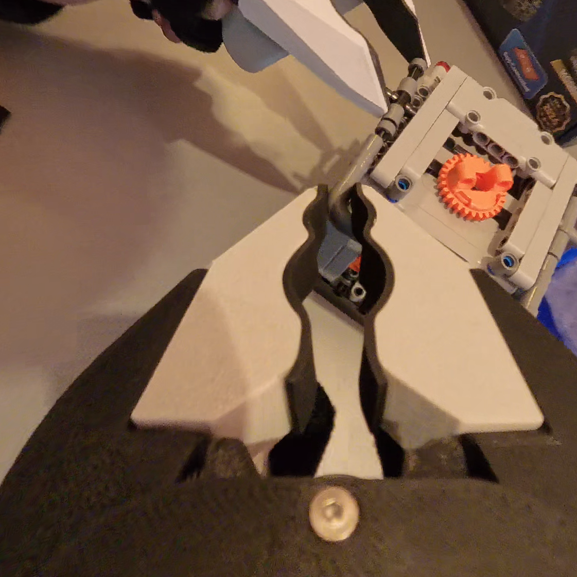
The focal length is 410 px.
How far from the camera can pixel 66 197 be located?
23.3 centimetres

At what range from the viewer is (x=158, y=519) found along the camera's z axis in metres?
0.056

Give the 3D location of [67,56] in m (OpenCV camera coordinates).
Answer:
(-0.131, -0.141, 0.249)

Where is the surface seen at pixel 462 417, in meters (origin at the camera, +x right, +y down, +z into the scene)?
(0.027, 0.019, 0.065)

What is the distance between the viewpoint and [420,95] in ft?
0.522

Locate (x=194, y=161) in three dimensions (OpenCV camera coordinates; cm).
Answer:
(-5.5, -7.8, 24.8)

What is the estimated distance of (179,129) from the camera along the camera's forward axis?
251mm

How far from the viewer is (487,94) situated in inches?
6.35

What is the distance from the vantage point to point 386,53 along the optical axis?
283mm

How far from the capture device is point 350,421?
231mm

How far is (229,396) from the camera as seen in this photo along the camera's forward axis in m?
0.072

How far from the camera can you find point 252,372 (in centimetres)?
7.5
